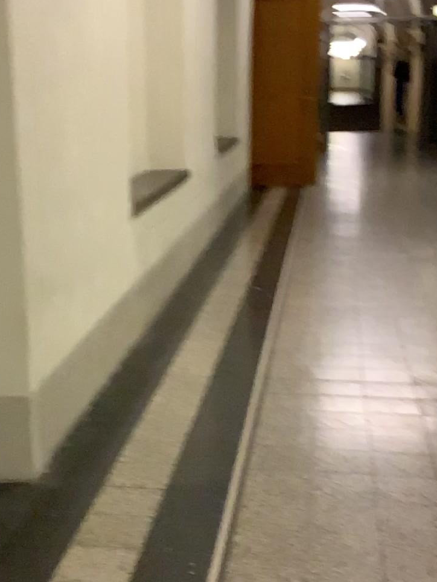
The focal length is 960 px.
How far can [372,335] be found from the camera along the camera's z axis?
4.86m

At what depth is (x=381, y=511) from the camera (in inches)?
114

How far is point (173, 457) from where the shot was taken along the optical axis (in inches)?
131

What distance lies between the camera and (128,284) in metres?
4.44

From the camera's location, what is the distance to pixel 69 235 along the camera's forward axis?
3511 millimetres

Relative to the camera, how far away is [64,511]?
2886 mm

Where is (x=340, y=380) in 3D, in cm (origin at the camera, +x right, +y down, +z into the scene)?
(52, 38, 414)

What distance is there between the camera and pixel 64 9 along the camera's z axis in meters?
3.39

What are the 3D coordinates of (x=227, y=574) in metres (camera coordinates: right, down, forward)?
(0.02, 0.74, 2.51)

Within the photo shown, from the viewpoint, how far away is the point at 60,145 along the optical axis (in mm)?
3382

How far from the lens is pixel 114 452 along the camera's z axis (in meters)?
3.35
